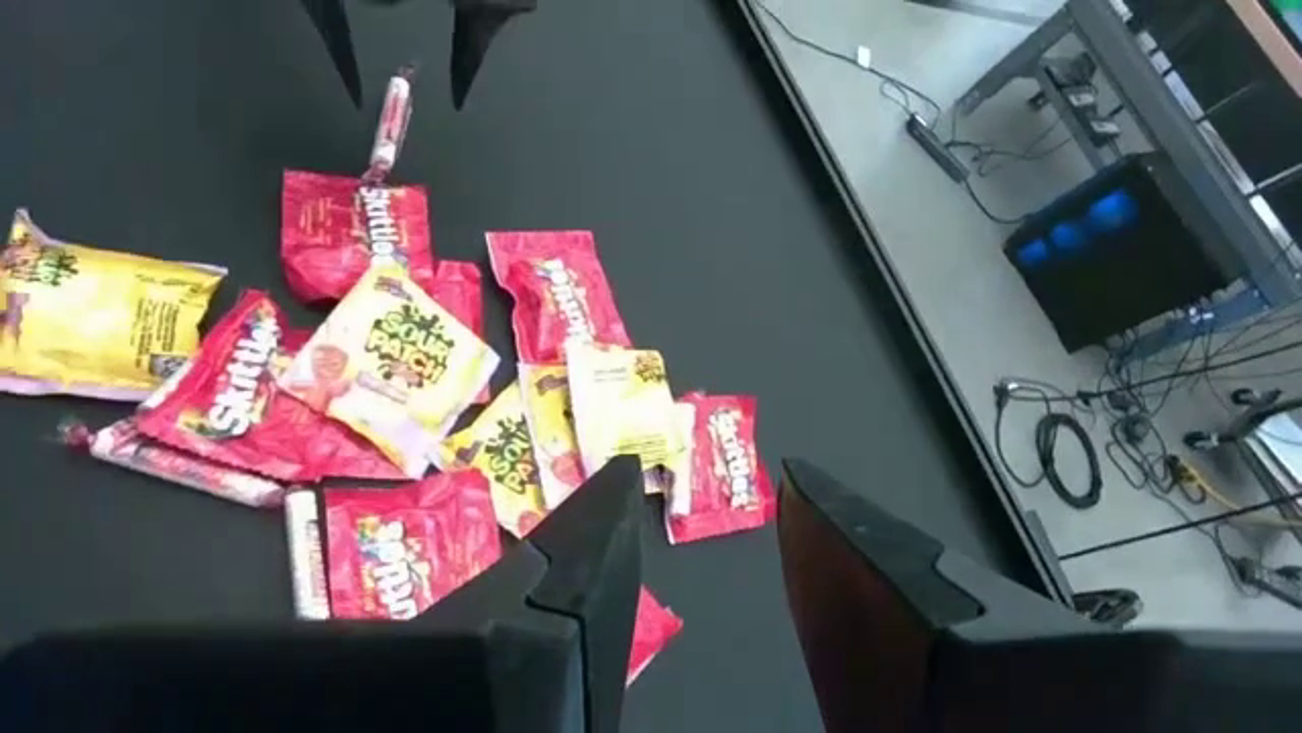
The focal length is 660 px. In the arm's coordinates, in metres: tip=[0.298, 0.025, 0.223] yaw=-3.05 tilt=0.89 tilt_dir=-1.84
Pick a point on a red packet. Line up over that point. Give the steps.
Red packet: pixel (354, 224)
Spot straight below the gripper: (477, 613)
Offset right in the picture ≈ -0.089 m
Offset up in the picture ≈ 0.188 m
Picture right, in the arm's axes = (cos(yaw), sin(yaw)) = (cos(-3.05), sin(-3.05)) = (-0.996, -0.091)
Picture up, in the arm's axes = (-sin(yaw), cos(yaw)) = (0.091, -0.996)
Move = offset right · picture right + offset up · picture up = -0.089 · (-0.996, -0.091) + 0.188 · (0.091, -0.996) = (0.106, -0.179) m
Goal = tip + move = (0.298, 0.025) + (0.106, -0.179) = (0.404, -0.154) m
Length of the move = √(0.106² + (-0.179)²) = 0.208 m
Lined up before moving (within 0.02 m)? 0.208 ≥ 0.02, so no
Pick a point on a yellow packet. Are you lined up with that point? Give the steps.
Yellow packet: pixel (102, 308)
Spot straight below the gripper: (477, 613)
Offset right in the picture ≈ -0.172 m
Offset up in the picture ≈ 0.109 m
Picture right, in the arm's axes = (cos(yaw), sin(yaw)) = (cos(-3.05), sin(-3.05)) = (-0.996, -0.091)
Picture up, in the arm's axes = (-sin(yaw), cos(yaw)) = (0.091, -0.996)
Move = offset right · picture right + offset up · picture up = -0.172 · (-0.996, -0.091) + 0.109 · (0.091, -0.996) = (0.181, -0.093) m
Goal = tip + move = (0.298, 0.025) + (0.181, -0.093) = (0.479, -0.068) m
Length of the move = √(0.181² + (-0.093)²) = 0.203 m
Lined up (within 0.02 m)? 0.203 ≥ 0.02, so no
